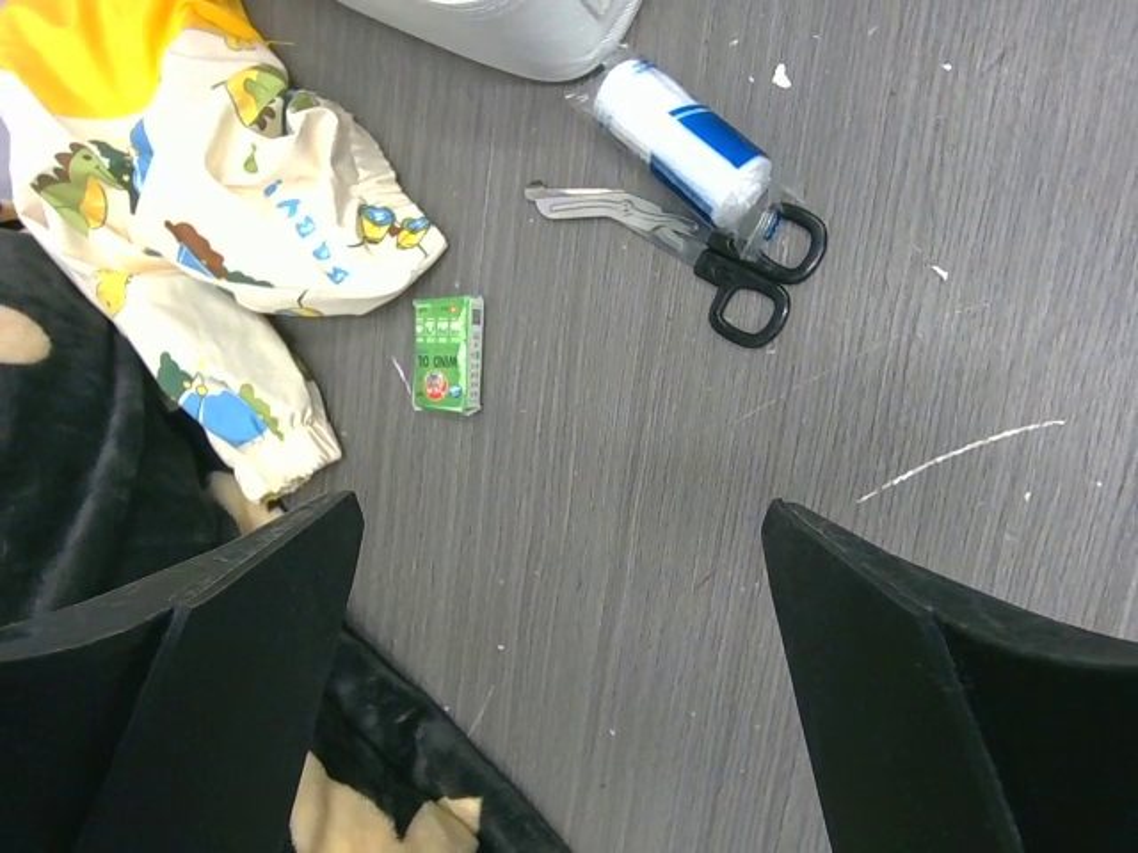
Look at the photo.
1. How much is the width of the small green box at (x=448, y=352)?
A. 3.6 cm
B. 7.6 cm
A. 3.6 cm
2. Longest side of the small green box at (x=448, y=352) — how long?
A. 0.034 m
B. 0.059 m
B. 0.059 m
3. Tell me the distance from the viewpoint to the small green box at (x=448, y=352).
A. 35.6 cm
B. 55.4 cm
A. 35.6 cm
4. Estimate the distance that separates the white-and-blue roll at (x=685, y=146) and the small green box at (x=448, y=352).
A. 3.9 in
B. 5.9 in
B. 5.9 in
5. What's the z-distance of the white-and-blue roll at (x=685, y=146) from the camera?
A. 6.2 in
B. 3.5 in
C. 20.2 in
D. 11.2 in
D. 11.2 in
